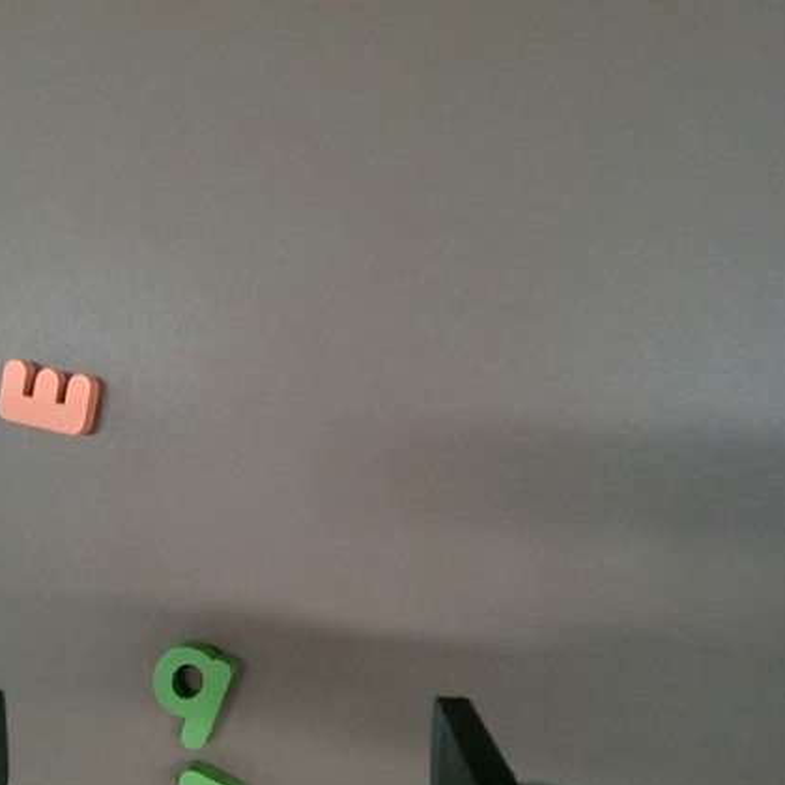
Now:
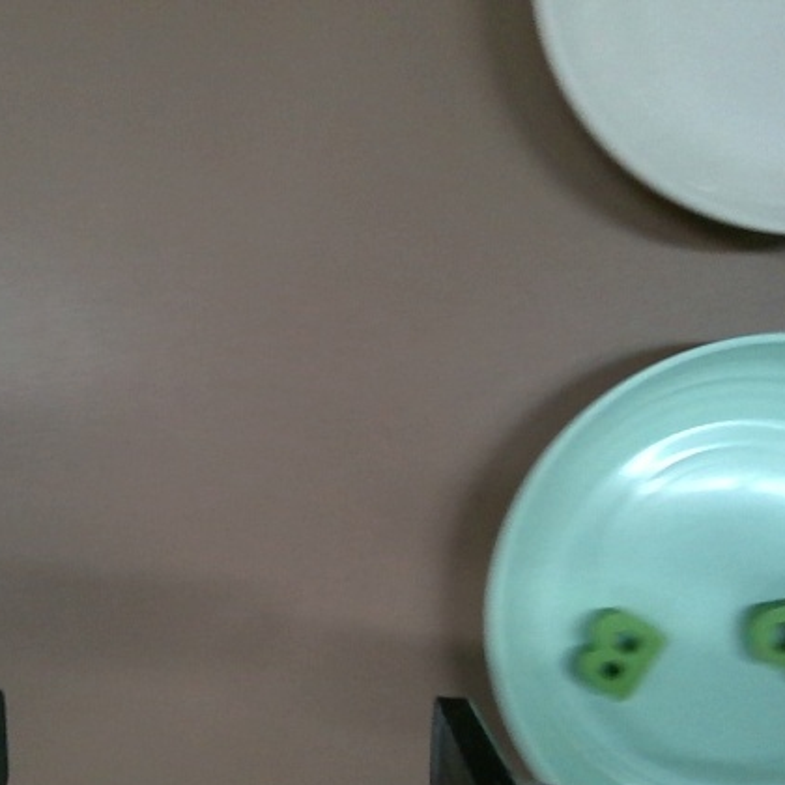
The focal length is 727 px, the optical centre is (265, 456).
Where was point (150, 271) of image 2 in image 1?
[487, 263]
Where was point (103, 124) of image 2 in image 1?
[414, 77]
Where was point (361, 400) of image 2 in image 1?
[781, 412]
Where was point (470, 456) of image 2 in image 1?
out of view
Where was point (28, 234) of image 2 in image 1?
[322, 226]
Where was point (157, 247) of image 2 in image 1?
[495, 231]
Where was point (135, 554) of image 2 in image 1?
[482, 623]
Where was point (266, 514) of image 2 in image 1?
[655, 565]
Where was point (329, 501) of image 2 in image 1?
[741, 544]
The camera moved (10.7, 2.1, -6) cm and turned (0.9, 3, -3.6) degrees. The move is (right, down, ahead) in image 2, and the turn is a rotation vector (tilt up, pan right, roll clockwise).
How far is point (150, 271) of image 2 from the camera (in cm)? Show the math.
Match in image 1: (487, 263)
Lens distortion: small
Without the rotation = (487, 263) rotated by (-0.9, -3, 3.6) degrees = (456, 291)
Disparity in x = 456 − 150 = 306 px
Pixels from centre = 456 − 265 = 191 px
Depth = (focal length × move right − pixels from centre × move ahead) / disparity = (727 × 10.7 − 191 × (-6)) / 306 = (7778.9 − (-1146)) / 306 = 8924.9 / 306 = 29.2 cm
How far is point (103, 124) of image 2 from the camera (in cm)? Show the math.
Match in image 1: (414, 77)
Lens distortion: small
Without the rotation = (414, 77) rotated by (-0.9, -3, 3.6) degrees = (396, 104)
Disparity in x = 396 − 103 = 293 px
Pixels from centre = 396 − 265 = 131 px
Depth = (focal length × move right − pixels from centre × move ahead) / disparity = (727 × 10.7 − 131 × (-6)) / 293 = (7778.9 − (-786)) / 293 = 8564.9 / 293 = 29.2 cm
